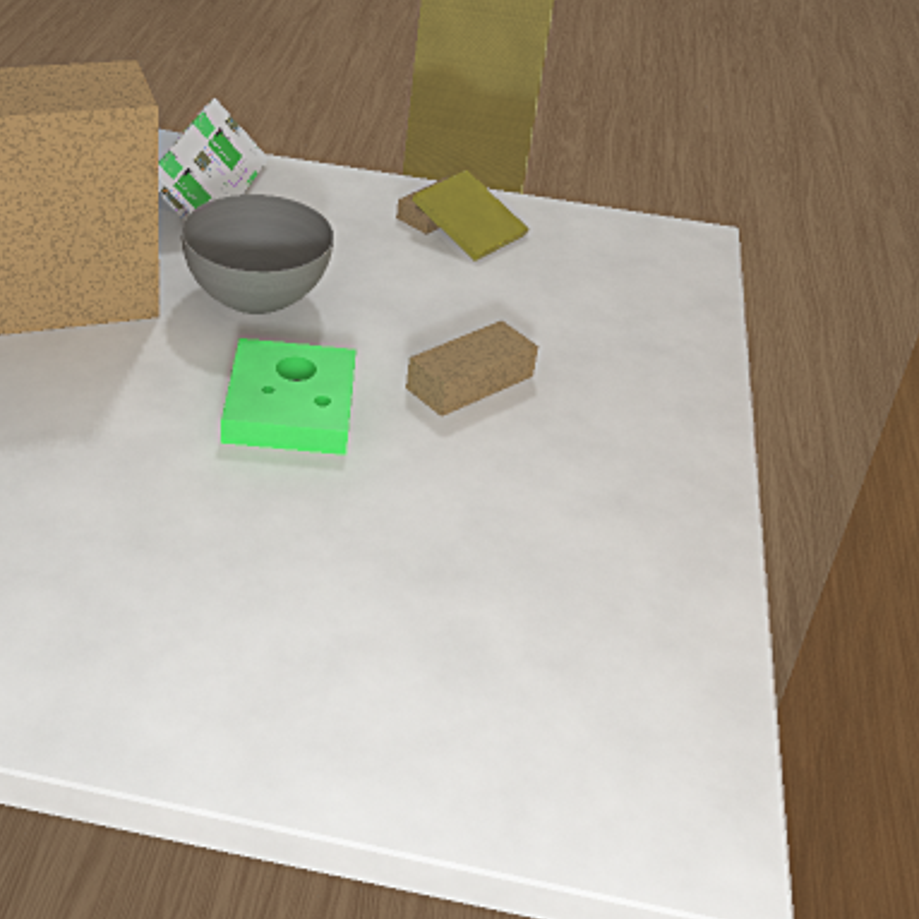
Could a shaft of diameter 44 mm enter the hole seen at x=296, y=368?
No
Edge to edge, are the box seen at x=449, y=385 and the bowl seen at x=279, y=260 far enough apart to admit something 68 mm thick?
Yes
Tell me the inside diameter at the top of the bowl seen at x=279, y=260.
113 mm
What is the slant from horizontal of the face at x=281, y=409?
0°
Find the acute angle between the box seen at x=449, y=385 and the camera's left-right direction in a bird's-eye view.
41°
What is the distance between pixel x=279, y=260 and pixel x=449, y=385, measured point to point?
212 mm
